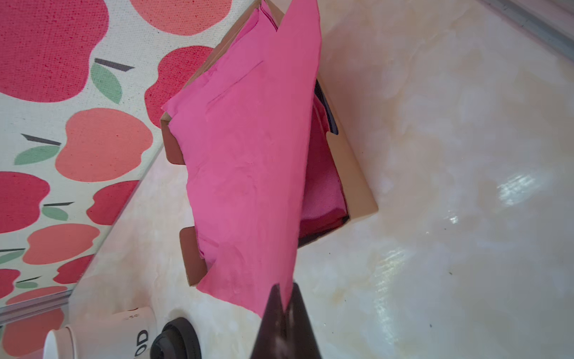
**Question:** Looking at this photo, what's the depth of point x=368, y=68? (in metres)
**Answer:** 0.206 metres

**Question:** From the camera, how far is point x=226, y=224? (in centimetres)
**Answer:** 25.1 centimetres

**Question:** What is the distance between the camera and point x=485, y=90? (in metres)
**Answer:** 0.161 metres

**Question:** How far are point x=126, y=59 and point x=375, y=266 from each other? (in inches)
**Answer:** 15.7 inches

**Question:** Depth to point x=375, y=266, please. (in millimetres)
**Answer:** 205 millimetres

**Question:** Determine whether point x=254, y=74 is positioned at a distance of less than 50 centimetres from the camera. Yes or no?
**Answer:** Yes

